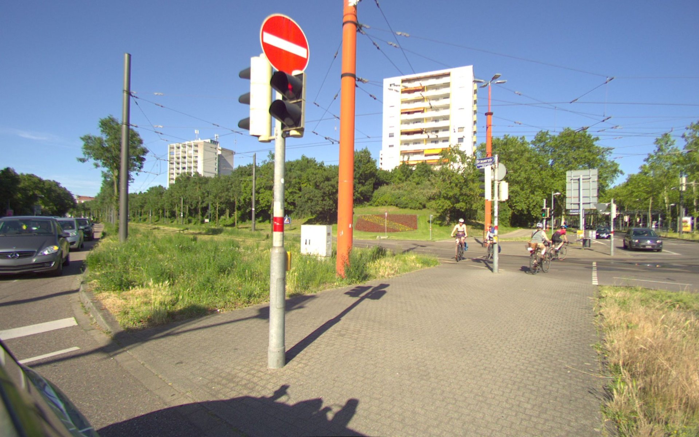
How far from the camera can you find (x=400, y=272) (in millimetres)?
11345

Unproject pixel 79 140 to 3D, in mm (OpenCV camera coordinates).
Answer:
(-18396, -5224, 25219)

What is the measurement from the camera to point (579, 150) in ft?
219

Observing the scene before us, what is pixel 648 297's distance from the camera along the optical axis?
693 cm

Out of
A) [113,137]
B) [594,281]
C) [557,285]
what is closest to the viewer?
[557,285]

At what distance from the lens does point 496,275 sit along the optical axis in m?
10.8

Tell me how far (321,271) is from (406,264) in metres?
4.53

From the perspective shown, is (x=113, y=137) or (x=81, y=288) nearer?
(x=81, y=288)

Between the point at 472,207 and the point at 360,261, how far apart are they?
1667 inches

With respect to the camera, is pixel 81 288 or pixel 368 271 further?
pixel 368 271

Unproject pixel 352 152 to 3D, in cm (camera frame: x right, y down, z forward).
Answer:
(139, -1069, 6135)

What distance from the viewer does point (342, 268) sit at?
9456 mm

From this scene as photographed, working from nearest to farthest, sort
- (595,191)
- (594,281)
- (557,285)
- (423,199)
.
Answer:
1. (557,285)
2. (594,281)
3. (595,191)
4. (423,199)

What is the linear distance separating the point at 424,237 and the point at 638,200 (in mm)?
55037

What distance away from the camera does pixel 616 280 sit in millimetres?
10190

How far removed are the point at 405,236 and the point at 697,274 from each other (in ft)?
111

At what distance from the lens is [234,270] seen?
27.1 ft

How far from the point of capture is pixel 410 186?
203 feet

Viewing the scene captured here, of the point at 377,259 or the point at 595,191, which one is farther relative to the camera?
the point at 595,191

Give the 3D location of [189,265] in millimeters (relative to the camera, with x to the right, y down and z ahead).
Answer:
(-3781, 1145, 8898)

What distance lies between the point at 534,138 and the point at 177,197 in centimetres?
7275

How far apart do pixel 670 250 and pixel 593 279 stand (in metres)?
21.6

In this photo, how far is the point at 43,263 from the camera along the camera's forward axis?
9383 mm
